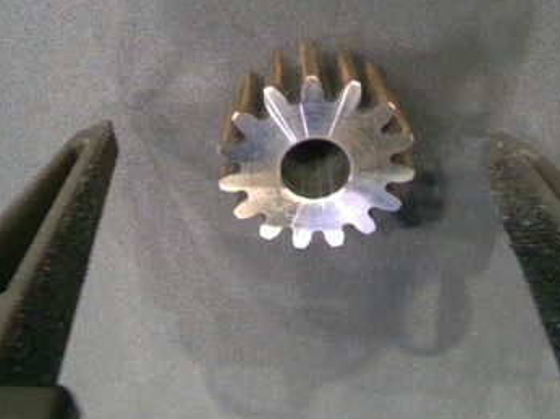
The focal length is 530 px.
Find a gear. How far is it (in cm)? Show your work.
Pixel: (316, 136)
Edge pixels: (293, 242), (346, 52)
Apparent span = √((346 − 293)² + (242 − 52)²) = 197 px
Real span ≈ 4.5 cm
Depth = focal length × real span ÷ apparent span = 530 × 4.5 ÷ 197 = 12.1 cm
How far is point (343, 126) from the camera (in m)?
0.111
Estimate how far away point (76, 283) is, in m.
0.098
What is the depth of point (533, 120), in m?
0.135
